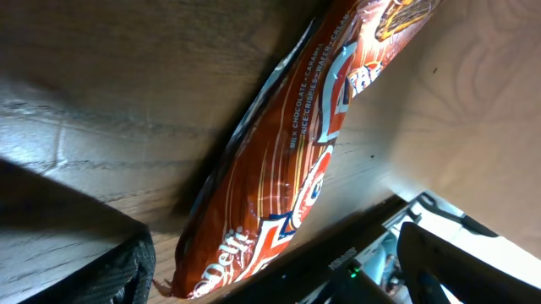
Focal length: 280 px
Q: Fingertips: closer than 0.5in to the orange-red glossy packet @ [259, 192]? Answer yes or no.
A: no
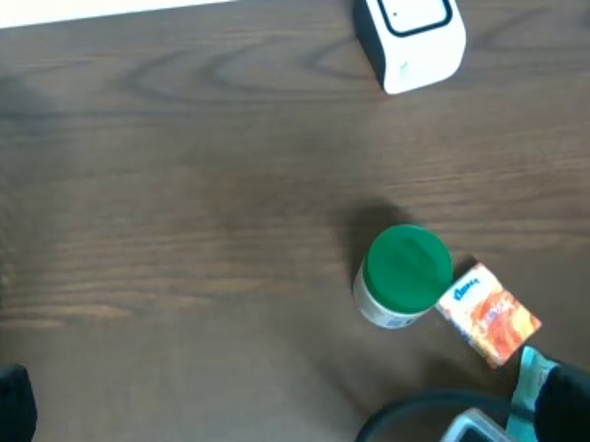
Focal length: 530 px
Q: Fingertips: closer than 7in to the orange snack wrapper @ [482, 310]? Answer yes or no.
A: no
